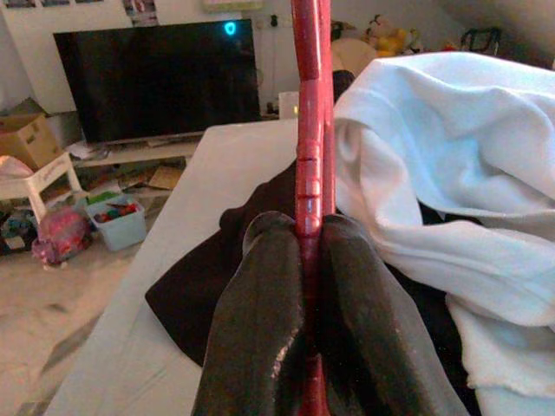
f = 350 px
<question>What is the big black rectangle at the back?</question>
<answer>a flat-screen TV</answer>
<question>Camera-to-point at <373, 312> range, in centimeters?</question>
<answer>5.9 centimeters</answer>
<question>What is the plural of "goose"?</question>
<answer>geese</answer>
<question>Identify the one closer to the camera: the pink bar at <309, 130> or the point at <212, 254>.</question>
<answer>the pink bar at <309, 130></answer>
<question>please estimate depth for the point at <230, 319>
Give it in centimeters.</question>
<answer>6.1 centimeters</answer>
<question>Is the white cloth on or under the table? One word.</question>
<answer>On</answer>
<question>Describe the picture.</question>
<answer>A gripper holds a shiny red rod above a pale table with black and white cloth on it, in a cluttered room with a television.</answer>
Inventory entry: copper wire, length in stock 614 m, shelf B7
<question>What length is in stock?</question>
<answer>614 m</answer>
